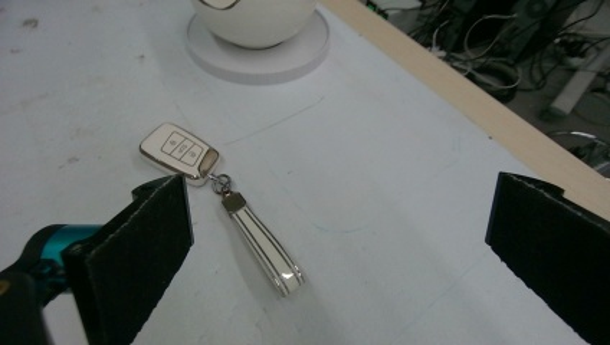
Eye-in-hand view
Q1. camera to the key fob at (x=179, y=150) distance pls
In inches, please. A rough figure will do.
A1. 10

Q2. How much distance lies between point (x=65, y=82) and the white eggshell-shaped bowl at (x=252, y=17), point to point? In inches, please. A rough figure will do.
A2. 8

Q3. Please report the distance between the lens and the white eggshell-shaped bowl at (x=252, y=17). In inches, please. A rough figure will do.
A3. 11

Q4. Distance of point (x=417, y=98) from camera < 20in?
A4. yes

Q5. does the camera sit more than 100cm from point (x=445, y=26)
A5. yes

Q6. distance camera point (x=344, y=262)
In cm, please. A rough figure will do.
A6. 23

